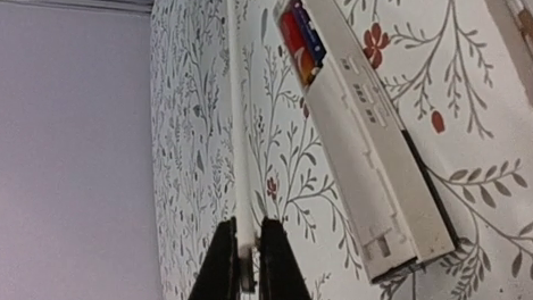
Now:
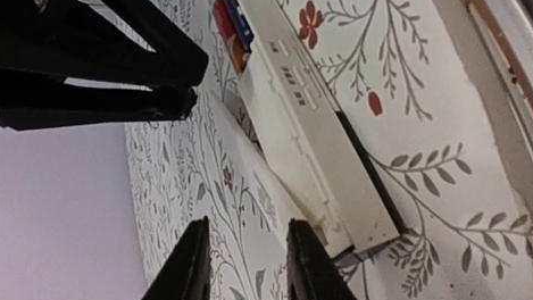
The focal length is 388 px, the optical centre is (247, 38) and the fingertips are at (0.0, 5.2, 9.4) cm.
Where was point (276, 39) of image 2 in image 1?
[347, 56]
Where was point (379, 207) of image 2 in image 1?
[437, 219]
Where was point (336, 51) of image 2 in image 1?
[402, 72]
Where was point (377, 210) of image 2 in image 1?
[437, 222]
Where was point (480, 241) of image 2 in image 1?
[530, 248]
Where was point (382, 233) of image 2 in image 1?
[441, 244]
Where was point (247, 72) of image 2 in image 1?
[315, 86]
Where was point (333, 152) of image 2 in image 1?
[400, 168]
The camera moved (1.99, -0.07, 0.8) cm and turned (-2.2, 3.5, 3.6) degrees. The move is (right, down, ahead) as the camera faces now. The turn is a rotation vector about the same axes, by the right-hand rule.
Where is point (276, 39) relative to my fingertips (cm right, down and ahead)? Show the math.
Match in image 1: (347, 56)
Lens distortion: small
With the camera's turn undone = (347, 56) rotated by (2.2, -3.5, -3.6) degrees = (322, 35)
Parallax in x = 322 − 276 = 46 px
Pixels from centre = 322 − 247 = 75 px
Depth = (focal length × move right − pixels from centre × move ahead) / parallax = (388 × 1.99 − 75 × 0.8) / 46 = (772.12 − 60) / 46 = 712.12 / 46 = 15.5 cm
Right of the camera = (x − centre x) × depth / focal length = (276 − 247) × 15.5 / 388 = 1.2 cm
Down from the camera = (y − centre y) × depth / focal length = (39 − 38) × 15.5 / 388 = 0.0 cm
Offset = (right, down, depth) − fingertips = (1.2, 0.0, 15.5) − (0.0, 5.2, 9.4) = (1.2, -5.2, 6.1) cm
Between the fingers? no
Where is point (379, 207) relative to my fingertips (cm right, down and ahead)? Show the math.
Match in image 1: (437, 219)
Lens distortion: too large to triangulate
Depth by eye ≈ 11.1 cm
Right of the camera ≈ 4.2 cm
Down from the camera ≈ 5.4 cm
Offset = (right, down, depth) − fingertips = (4.2, 5.4, 11.1) − (0.0, 5.2, 9.4) = (4.2, 0.2, 1.7) cm
Between the fingers? maybe
